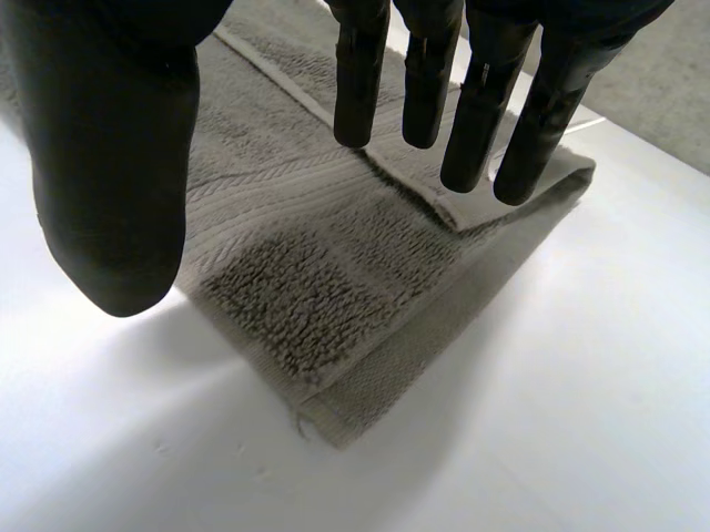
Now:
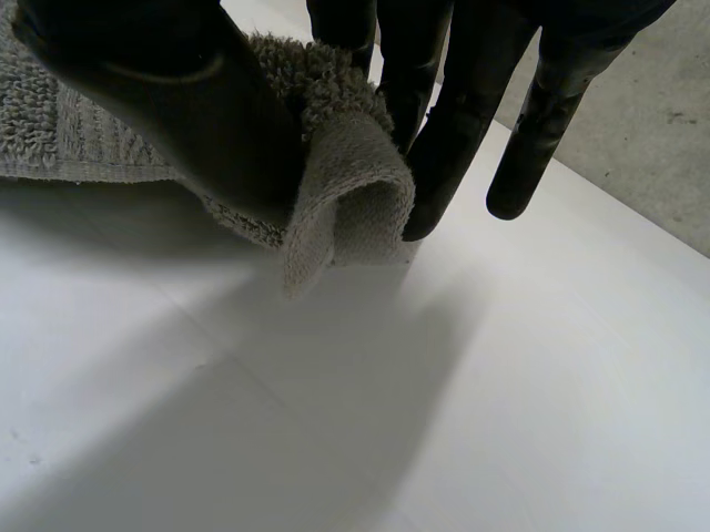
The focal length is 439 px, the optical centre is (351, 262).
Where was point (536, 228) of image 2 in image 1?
[667, 235]
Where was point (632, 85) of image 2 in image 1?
out of view
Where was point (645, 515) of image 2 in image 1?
out of view
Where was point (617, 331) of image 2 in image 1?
out of view
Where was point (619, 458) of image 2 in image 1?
out of view
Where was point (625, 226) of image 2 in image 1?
out of view
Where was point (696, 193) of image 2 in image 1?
out of view
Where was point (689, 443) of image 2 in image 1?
out of view
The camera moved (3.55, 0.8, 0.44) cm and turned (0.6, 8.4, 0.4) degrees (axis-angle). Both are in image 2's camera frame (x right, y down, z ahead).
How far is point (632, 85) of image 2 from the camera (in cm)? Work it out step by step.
In image 1: out of view, so can't triangulate
Estimated depth ≈ 49.2 cm
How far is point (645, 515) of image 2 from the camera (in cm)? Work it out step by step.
In image 1: out of view, so can't triangulate
Estimated depth ≈ 15.8 cm
